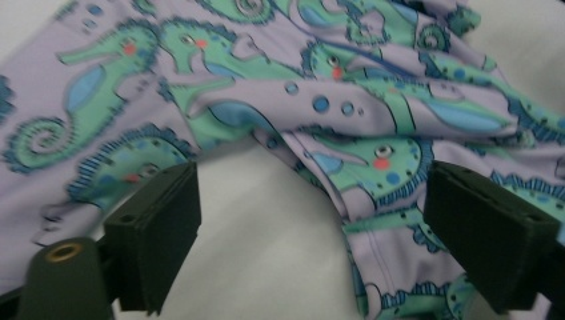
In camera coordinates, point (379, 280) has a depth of 13.4 cm.
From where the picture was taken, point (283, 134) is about 15.9 cm away.
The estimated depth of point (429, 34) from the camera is 24.2 cm.
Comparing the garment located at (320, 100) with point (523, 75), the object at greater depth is point (523, 75).
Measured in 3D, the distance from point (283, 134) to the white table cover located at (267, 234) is 5.4 cm.
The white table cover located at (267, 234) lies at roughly 14.3 cm from the camera.
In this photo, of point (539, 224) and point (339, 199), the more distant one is point (339, 199).
